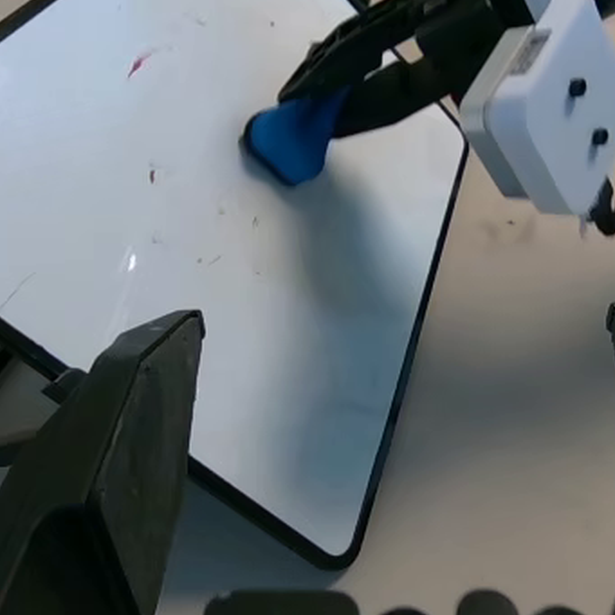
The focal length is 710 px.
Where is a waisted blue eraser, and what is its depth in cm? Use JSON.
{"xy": [287, 137], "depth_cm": 31.2}
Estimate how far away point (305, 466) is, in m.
0.26
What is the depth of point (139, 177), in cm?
26.2
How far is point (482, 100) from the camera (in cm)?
21.5
